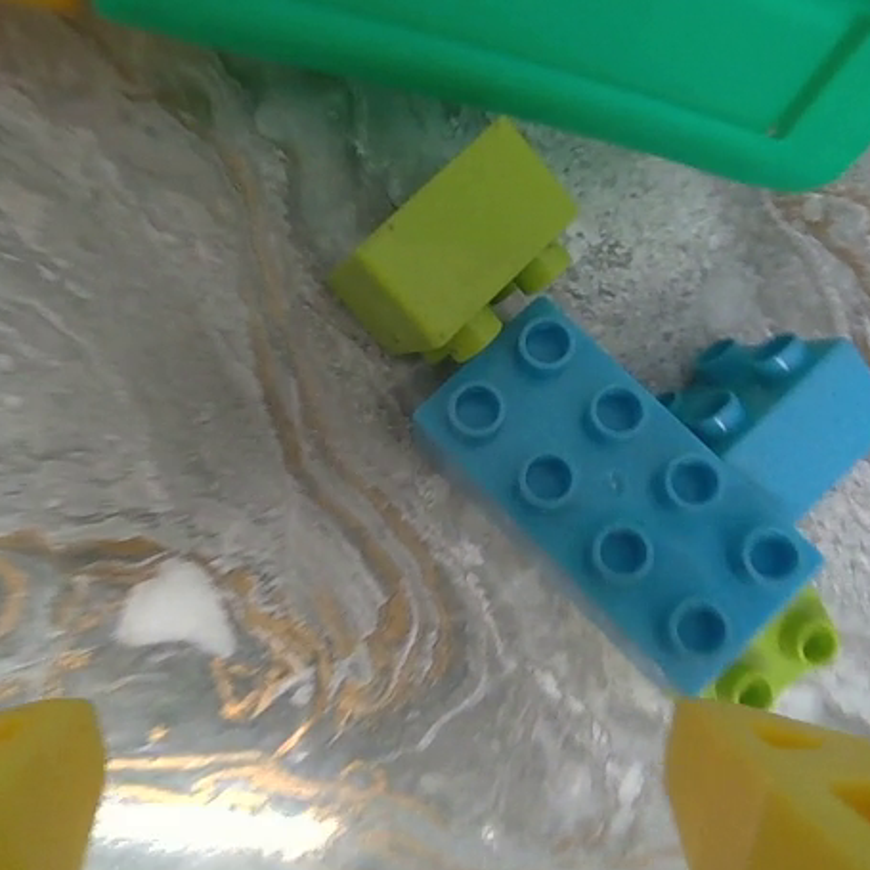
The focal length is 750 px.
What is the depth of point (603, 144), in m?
0.147
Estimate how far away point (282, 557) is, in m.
0.142
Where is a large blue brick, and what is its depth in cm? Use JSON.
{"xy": [622, 519], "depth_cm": 12.1}
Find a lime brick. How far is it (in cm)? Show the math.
Position in the image: (454, 259)
Endpoints: (411, 196), (503, 295)
Apparent size = √((503 - 411)² + (295 - 196)²) = 135 px
True size ≈ 2.0 cm
Depth = focal length × true size / apparent size = 750 × 2.0 / 135 = 11.1 cm
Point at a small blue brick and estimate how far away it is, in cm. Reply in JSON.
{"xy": [802, 410], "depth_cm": 12.6}
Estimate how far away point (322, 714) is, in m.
0.147
